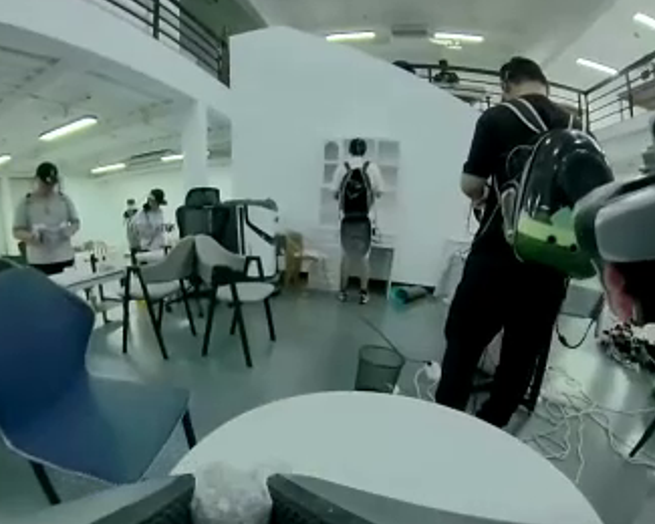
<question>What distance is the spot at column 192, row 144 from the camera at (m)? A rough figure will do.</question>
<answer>About 3.9m</answer>
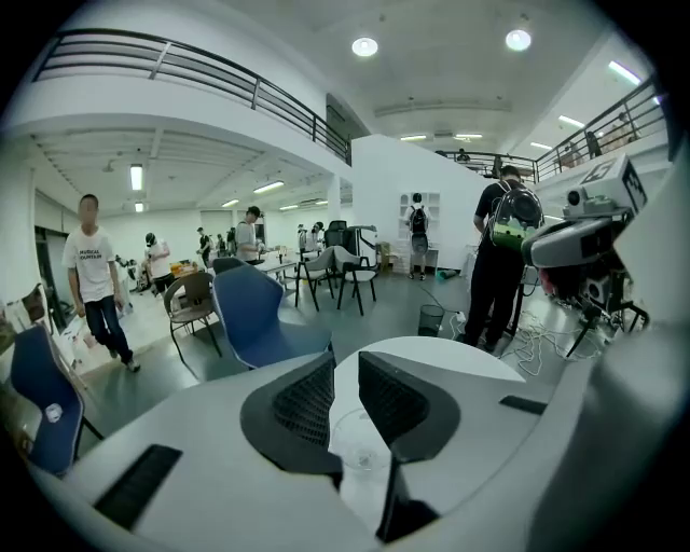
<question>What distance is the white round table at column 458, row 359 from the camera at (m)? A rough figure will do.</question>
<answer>About 0.4m</answer>
